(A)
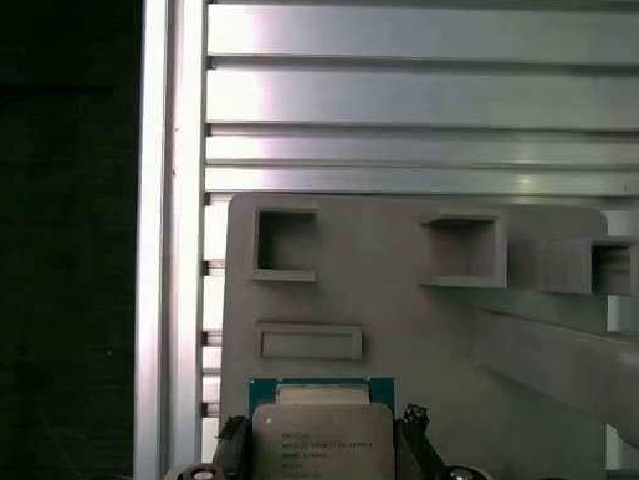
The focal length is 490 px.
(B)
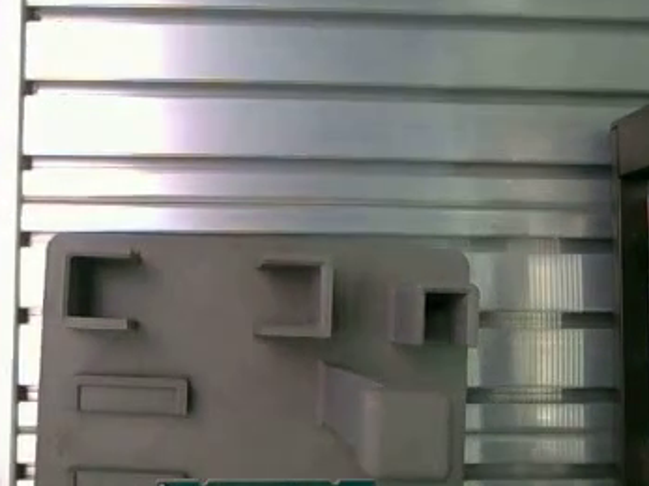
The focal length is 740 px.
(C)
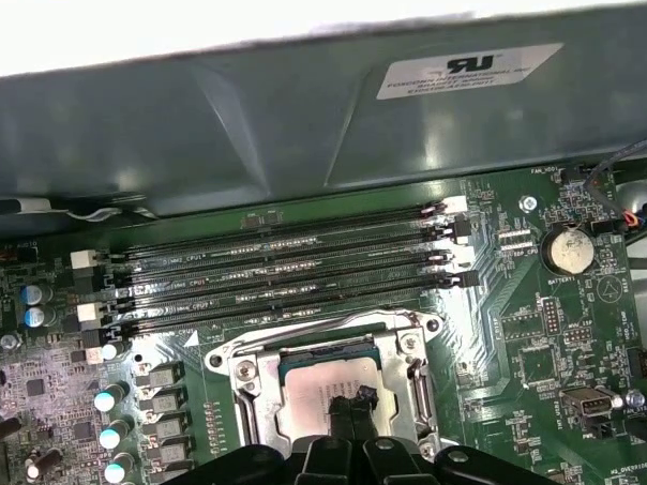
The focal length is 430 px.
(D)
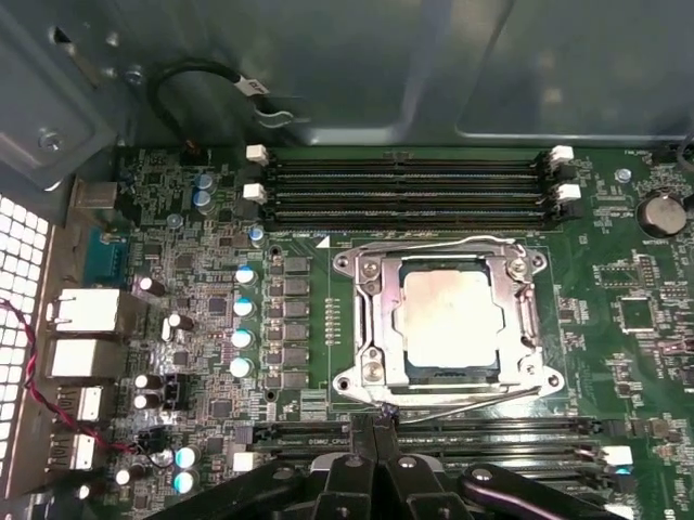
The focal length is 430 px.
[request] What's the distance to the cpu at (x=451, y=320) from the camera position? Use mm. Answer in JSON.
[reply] {"estimate_mm": 194}
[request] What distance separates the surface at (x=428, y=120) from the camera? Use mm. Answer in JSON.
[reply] {"estimate_mm": 210}
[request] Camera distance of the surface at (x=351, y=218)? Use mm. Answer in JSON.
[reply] {"estimate_mm": 212}
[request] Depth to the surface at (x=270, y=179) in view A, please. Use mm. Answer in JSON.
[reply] {"estimate_mm": 284}
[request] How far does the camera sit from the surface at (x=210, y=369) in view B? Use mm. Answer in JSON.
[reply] {"estimate_mm": 369}
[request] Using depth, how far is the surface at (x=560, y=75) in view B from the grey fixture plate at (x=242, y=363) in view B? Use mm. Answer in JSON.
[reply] {"estimate_mm": 229}
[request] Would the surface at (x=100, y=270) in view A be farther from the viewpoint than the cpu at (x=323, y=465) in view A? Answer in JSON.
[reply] {"estimate": true}
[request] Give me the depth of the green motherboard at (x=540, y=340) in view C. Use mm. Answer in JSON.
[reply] {"estimate_mm": 191}
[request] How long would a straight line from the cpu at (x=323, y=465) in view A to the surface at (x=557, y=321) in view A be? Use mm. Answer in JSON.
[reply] {"estimate_mm": 196}
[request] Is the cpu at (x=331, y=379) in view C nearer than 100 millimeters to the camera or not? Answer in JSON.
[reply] {"estimate": false}
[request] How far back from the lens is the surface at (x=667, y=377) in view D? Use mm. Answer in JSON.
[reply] {"estimate_mm": 197}
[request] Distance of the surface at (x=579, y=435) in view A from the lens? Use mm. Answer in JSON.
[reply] {"estimate_mm": 286}
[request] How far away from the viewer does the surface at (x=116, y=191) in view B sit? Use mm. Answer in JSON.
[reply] {"estimate_mm": 377}
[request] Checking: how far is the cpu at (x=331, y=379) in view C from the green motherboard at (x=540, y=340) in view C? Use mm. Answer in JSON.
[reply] {"estimate_mm": 97}
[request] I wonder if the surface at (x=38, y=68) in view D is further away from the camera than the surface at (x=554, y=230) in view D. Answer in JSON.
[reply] {"estimate": false}
